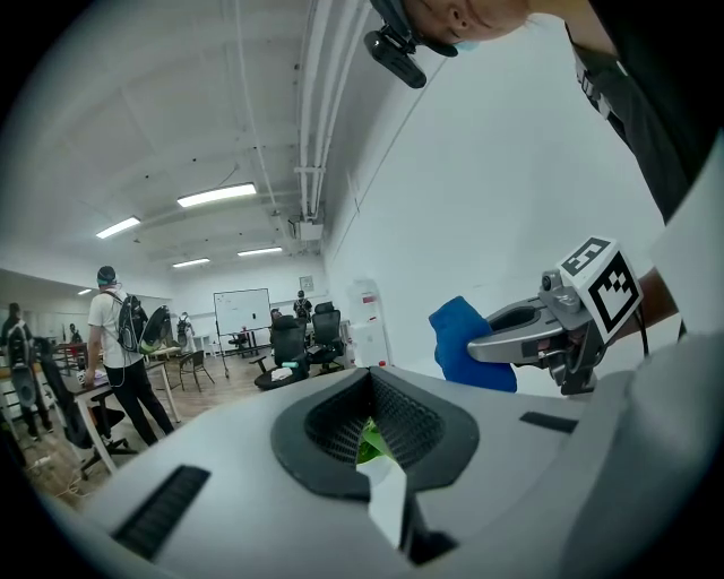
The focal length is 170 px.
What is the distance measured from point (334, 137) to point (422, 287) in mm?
2474

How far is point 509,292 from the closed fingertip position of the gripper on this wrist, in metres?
0.664

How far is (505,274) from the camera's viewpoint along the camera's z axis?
52.4 cm

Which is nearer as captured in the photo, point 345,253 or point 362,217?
point 362,217

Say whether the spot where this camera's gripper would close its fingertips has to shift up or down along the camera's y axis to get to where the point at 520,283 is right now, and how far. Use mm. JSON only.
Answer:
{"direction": "up", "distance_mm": 61}

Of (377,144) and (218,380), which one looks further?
(218,380)

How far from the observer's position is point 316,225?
3530mm

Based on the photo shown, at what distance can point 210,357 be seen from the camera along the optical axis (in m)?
3.682

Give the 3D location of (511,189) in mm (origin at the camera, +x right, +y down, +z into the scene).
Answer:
(520, -338, 438)

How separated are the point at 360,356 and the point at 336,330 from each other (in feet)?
3.409

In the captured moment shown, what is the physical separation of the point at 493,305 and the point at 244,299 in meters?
4.121

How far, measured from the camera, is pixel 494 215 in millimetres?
527

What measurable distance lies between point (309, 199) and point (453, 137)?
289.8 cm

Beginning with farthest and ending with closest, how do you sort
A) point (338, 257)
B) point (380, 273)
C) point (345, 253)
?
point (338, 257) → point (345, 253) → point (380, 273)

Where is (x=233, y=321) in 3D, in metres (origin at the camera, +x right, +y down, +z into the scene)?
(-2.743, 0.768, 3.052)

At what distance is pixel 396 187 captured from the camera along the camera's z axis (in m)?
1.126

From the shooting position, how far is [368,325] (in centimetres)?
163.6

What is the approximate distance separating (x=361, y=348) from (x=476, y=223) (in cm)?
137.1

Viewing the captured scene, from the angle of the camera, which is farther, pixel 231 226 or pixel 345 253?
pixel 231 226

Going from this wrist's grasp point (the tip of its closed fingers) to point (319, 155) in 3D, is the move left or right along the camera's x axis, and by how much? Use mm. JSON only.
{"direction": "left", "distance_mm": 510}

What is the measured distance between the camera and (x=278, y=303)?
4499mm

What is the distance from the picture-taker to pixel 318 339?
2.527 m

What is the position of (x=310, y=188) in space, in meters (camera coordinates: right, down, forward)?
(-0.958, -1.759, 2.764)

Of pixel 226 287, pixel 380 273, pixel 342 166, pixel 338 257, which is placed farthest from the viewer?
pixel 226 287

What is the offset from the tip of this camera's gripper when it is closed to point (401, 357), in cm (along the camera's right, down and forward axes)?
(32.1, 58.7, 130.7)

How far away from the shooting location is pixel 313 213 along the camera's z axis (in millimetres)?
2917

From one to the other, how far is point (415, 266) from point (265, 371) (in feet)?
6.554
